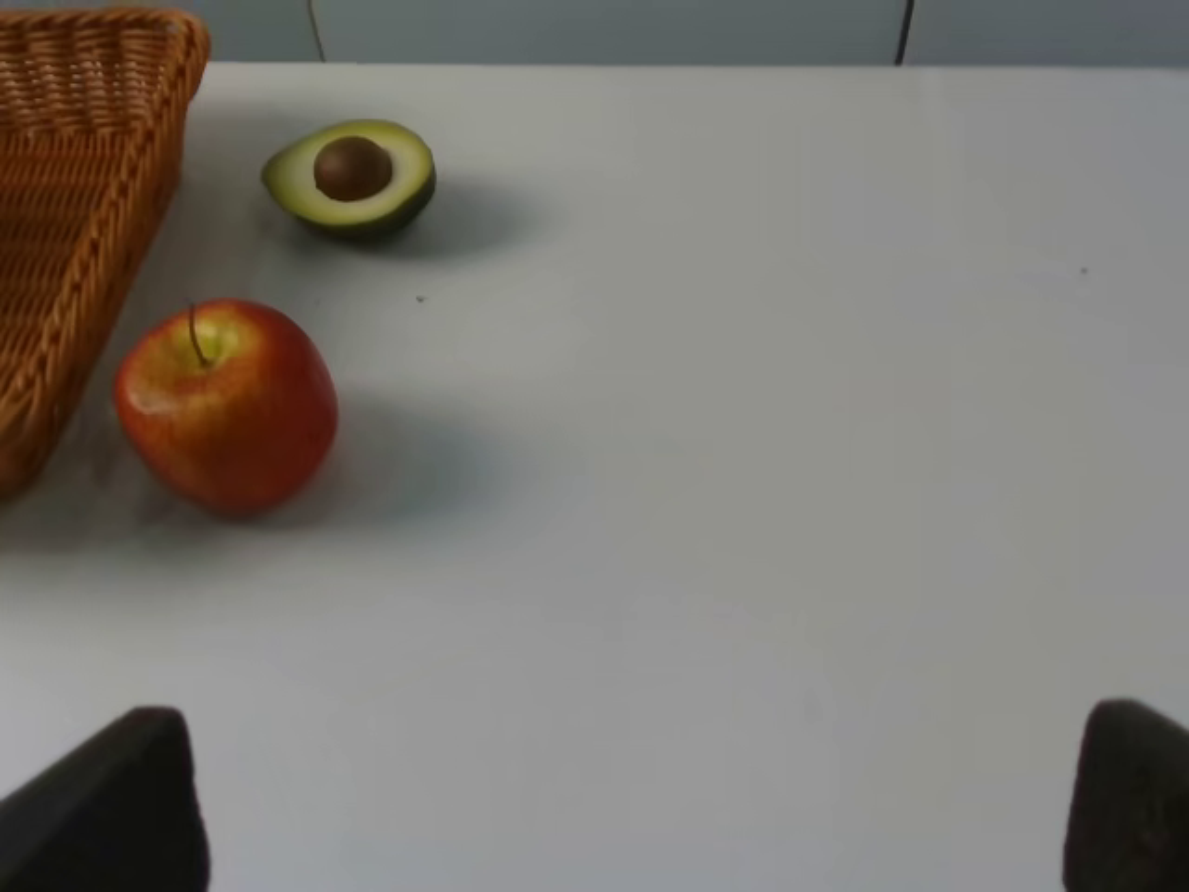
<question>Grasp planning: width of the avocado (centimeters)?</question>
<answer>8.2 centimeters</answer>
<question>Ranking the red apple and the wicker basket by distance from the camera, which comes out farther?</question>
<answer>the wicker basket</answer>
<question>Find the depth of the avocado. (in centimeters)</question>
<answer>53.4 centimeters</answer>
